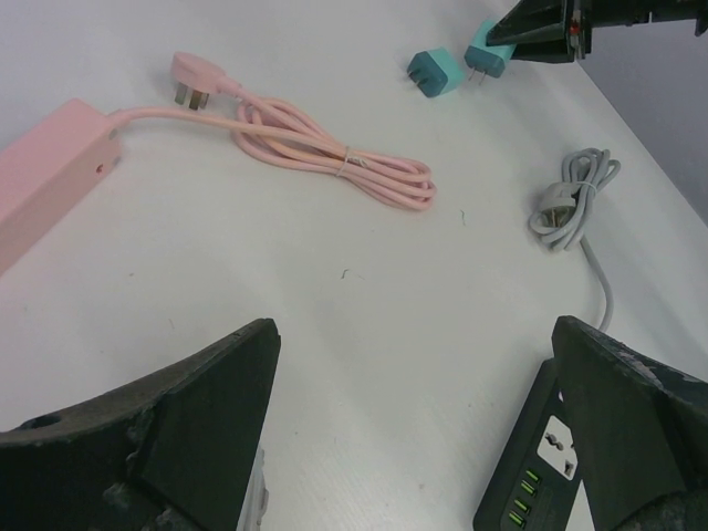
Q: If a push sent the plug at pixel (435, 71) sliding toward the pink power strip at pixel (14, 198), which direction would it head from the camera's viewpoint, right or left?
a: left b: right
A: a: left
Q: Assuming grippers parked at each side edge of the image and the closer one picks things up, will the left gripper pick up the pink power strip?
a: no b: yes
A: b: yes
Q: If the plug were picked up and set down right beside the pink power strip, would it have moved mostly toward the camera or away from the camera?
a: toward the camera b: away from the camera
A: a: toward the camera
